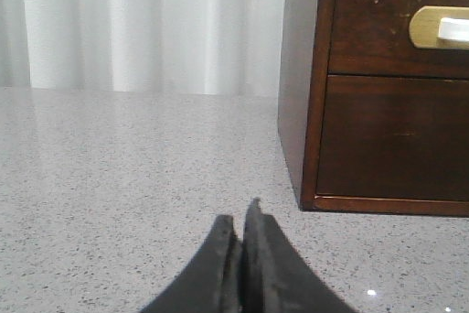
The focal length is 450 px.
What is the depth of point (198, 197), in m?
0.40
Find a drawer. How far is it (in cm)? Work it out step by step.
Position in the image: (403, 137)
Opposite edges: (427, 199), (432, 79)
Span in pixels = √((432 - 427)² + (199 - 79)²) = 120 px
Physical span ≈ 10.0 cm
Depth = focal length × physical span / span in pixels = 450 × 10.0 / 120 = 37.5 cm
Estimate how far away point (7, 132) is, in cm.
55.8
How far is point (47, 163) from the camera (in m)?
0.46
